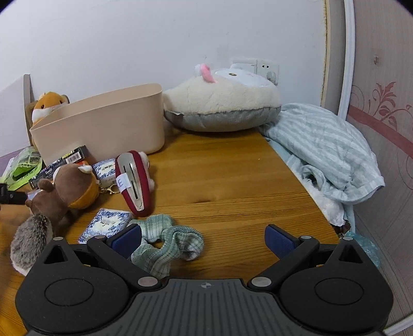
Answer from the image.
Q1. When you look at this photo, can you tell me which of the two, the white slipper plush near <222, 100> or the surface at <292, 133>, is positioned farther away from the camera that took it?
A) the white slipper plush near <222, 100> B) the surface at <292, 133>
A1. B) the surface at <292, 133>

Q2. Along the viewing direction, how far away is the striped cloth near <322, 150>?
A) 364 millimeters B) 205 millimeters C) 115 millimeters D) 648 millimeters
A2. A) 364 millimeters

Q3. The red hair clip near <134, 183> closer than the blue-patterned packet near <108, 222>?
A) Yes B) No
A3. B) No

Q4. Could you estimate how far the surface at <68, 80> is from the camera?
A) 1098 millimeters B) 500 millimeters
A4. B) 500 millimeters

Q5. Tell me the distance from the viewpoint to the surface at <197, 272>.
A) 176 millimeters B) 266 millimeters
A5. A) 176 millimeters

